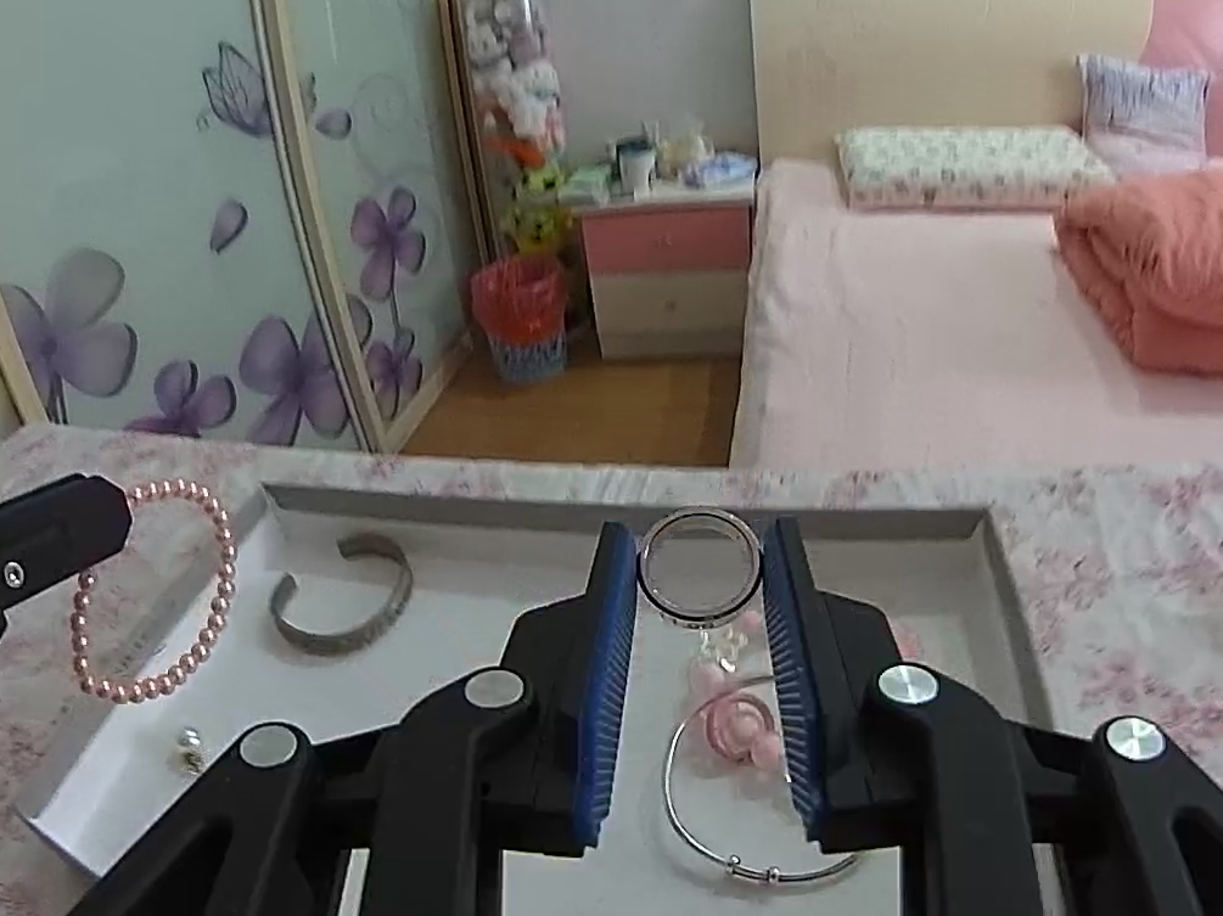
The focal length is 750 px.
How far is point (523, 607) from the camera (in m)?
0.284
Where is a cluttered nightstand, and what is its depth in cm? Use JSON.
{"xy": [665, 254], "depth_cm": 192.8}
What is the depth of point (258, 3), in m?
1.195
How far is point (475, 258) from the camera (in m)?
2.242
